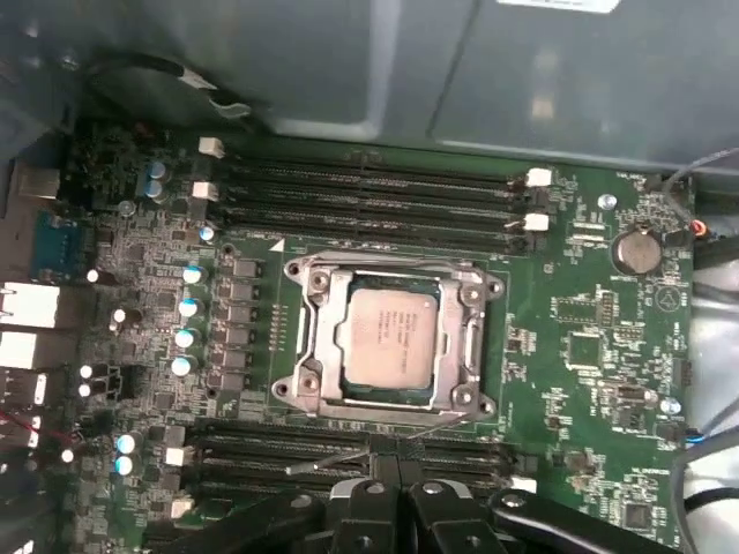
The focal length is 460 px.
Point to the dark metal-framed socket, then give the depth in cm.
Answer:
(393, 335), 20.8 cm

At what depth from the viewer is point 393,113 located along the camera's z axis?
19.4cm

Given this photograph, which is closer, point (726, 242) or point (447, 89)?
point (447, 89)

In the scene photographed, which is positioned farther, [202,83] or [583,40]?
[202,83]

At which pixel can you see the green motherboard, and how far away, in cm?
(601, 335), 21.9 cm

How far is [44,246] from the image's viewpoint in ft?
0.68

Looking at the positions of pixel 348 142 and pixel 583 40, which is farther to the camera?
pixel 348 142

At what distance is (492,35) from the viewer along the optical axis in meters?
0.14

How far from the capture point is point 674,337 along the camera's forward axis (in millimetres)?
219

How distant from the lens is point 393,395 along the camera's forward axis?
0.695 ft

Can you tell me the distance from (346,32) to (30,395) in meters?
0.20

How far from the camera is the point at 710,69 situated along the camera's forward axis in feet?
0.47

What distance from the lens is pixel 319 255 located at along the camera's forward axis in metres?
0.22

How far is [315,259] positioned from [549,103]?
0.12 meters

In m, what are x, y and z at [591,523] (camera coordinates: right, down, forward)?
(0.050, 0.054, 0.101)

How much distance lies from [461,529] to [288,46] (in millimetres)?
154

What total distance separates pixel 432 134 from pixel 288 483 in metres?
0.17

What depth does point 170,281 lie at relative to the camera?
8.50 inches

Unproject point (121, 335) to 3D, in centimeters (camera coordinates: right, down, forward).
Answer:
(-11.7, 2.5, 21.4)
